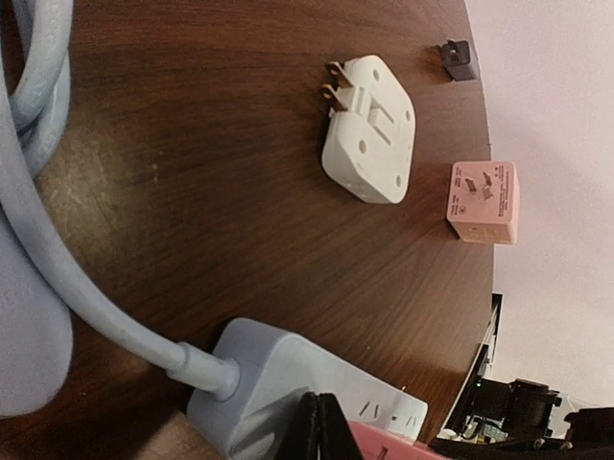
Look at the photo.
Give me the range from the camera to the spot at pixel (221,384).
Around 3.1 in

depth from camera for the pink cube adapter near (482,201)
Around 9.8 in

Along the viewing direction, how far away is the spot at pixel (254,381)?
Around 3.1 in

For the log: distance between the pink cube adapter near (482,201) and the spot at pixel (65,160)?
Around 10.9 in

What's the z-distance of the spot at pixel (365,231) from the camera?
Around 6.5 in

Is the spot at pixel (324,116) nearer the camera than the spot at pixel (143,11) is?
No

Tell me: the spot at pixel (65,160) or the spot at pixel (430,288), which is nearer the camera?
The spot at pixel (65,160)

What distance separates the spot at pixel (430,288) from the spot at pixel (143,11)?
Around 9.9 in

